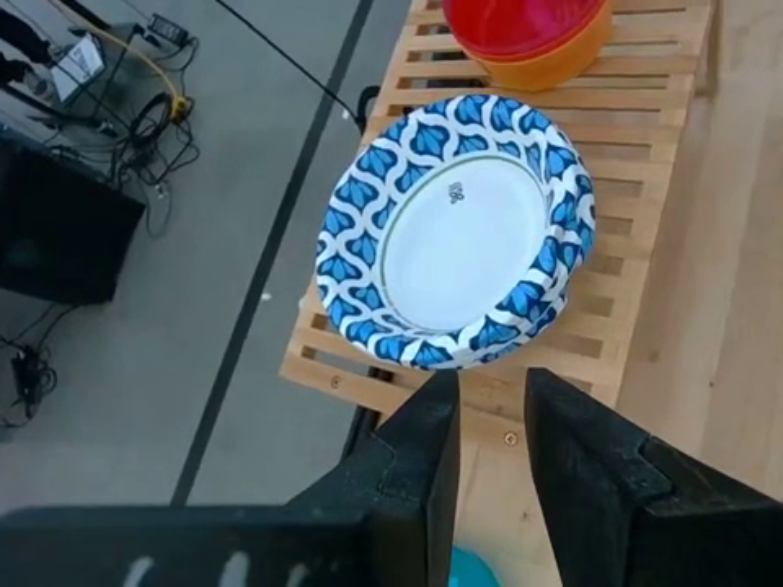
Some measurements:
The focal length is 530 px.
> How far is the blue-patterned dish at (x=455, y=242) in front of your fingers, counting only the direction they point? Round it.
11in
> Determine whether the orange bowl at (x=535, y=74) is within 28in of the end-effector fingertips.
yes
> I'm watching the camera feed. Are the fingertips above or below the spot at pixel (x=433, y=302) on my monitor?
below
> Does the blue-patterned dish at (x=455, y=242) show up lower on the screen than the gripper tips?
no
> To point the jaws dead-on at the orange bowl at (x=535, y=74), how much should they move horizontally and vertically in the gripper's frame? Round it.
2in right; 3in up
